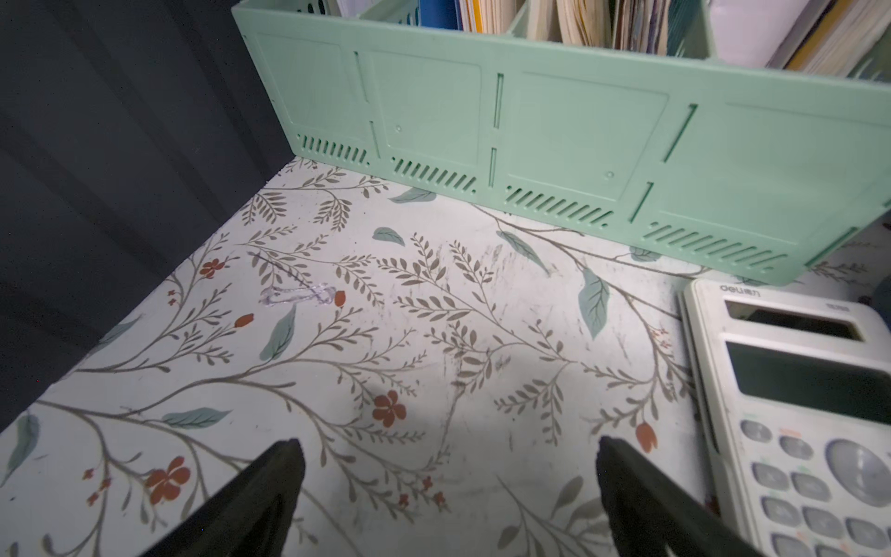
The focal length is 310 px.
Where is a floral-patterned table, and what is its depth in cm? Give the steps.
Location: (433, 314)
Opposite edges: (87, 356), (685, 358)
Span in the image = √((685 - 87)² + (358 - 356)²) = 598 px
Physical span ≈ 29.4 cm
Depth = focal length × physical span / span in the image = 310 × 29.4 / 598 = 15.2 cm
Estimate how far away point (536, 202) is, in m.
0.186
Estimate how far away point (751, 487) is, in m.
0.110
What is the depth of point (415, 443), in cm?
12.9
